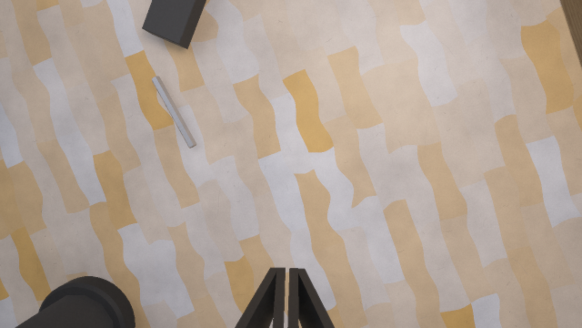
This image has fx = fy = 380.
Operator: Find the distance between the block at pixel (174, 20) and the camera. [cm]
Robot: 32.4 cm.
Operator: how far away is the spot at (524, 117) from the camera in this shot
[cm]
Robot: 31.9 cm.
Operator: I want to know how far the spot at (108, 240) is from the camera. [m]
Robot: 0.367 m.
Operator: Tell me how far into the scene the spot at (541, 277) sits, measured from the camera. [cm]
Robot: 32.6 cm.
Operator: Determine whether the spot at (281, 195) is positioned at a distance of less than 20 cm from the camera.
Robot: No.
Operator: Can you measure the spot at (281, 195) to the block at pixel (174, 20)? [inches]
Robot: 7.0 in.
